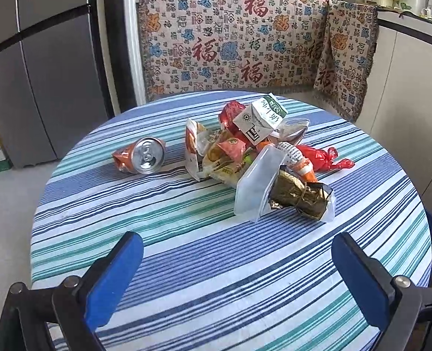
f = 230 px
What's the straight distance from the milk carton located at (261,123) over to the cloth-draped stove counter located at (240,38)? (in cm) 87.9 centimeters or so.
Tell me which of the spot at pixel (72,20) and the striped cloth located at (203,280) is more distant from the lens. The spot at pixel (72,20) is further away.
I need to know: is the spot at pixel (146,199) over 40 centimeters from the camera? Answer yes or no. No
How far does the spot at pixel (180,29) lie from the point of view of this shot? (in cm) Around 87.4 centimeters.
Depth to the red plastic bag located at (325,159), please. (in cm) Its depth is about 31.9 centimeters.
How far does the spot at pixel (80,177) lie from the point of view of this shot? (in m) Roughly 0.341 meters from the viewpoint.
